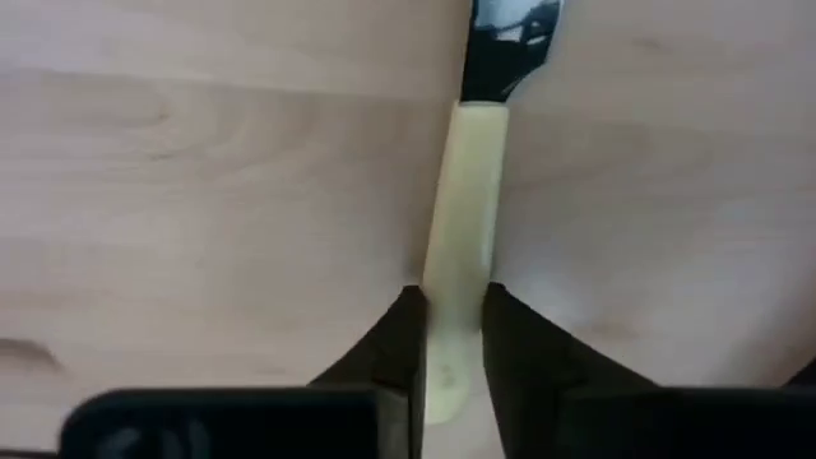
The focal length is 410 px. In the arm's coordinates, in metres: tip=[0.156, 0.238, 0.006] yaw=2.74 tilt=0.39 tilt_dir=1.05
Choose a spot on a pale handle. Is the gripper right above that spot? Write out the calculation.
Pale handle: pixel (463, 228)
Going straight down, the gripper lands at: (449, 302)
Offset right in the picture ~ 0.002 m
Offset up in the picture ~ 0.025 m
Picture right, in the arm's axes = (cos(yaw), sin(yaw)) = (cos(2.74), sin(2.74)) = (-0.920, 0.391)
Picture up, in the arm's axes = (-sin(yaw), cos(yaw)) = (-0.391, -0.920)
Move = offset right * picture right + offset up * picture up = 0.002 * (-0.920, 0.391) + 0.025 * (-0.391, -0.920) = (-0.012, -0.022) m
Target = tip + move = (0.156, 0.238) + (-0.012, -0.022) = (0.144, 0.216) m
Distance to move = sqrt((-0.012)**2 + (-0.022)**2) = 0.025 m
Lined up (within 0.02 m)? 0.025 >= 0.02, so no
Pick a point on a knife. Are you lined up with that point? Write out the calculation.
Knife: pixel (514, 24)
Going straight down, the gripper lands at: (449, 302)
Offset right in the picture ~ 0.007 m
Offset up in the picture ~ 0.066 m
Picture right, in the arm's axes = (cos(yaw), sin(yaw)) = (cos(2.74), sin(2.74)) = (-0.920, 0.391)
Picture up, in the arm's axes = (-sin(yaw), cos(yaw)) = (-0.391, -0.920)
Move = offset right * picture right + offset up * picture up = 0.007 * (-0.920, 0.391) + 0.066 * (-0.391, -0.920) = (-0.032, -0.058) m
Target = tip + move = (0.156, 0.238) + (-0.032, -0.058) = (0.124, 0.180) m
Distance to move = sqrt((-0.032)**2 + (-0.058)**2) = 0.066 m
Lined up (within 0.02 m)? 0.066 >= 0.02, so no
